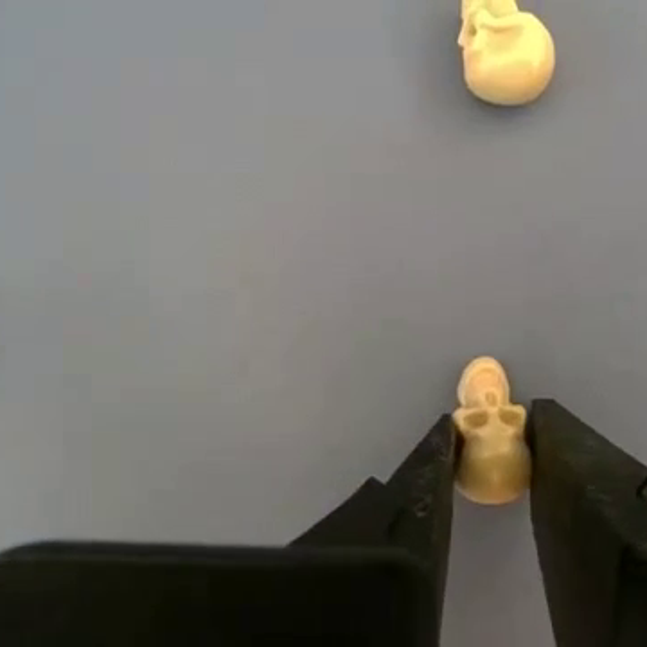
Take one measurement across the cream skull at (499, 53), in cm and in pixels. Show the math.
Physical span ≈ 1.6 cm
Edges: (462, 53), (554, 53)
Span in pixels = 554 - 462 = 92 px
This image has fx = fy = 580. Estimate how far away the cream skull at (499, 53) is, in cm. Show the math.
Depth = focal length · physical span / span in pixels = 580 · 1.6 / 92 = 10.1 cm
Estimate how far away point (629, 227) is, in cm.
10.7
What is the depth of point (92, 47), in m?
0.11
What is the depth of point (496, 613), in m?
0.11
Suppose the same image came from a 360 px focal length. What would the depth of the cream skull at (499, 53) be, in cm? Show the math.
Depth = focal length · physical span / span in pixels = 360 · 1.6 / 92 = 6.3 cm
